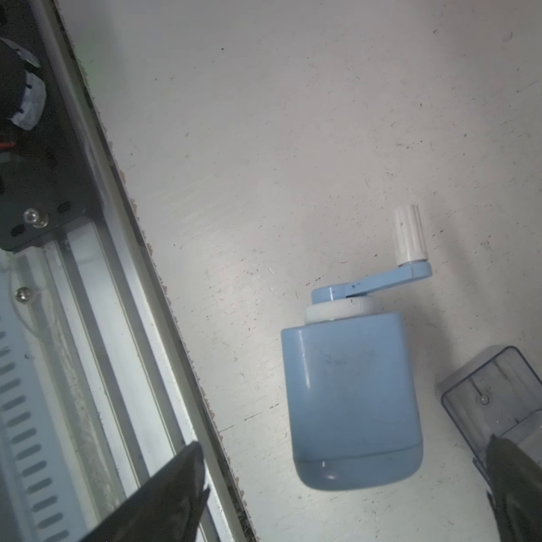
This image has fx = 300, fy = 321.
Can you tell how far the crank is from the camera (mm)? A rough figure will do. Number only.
134
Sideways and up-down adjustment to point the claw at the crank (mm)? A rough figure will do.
right by 26 / up by 27
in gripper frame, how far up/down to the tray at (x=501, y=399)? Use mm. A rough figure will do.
down by 61
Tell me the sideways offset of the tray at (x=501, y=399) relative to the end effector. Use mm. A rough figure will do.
right by 110
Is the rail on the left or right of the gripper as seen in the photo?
left
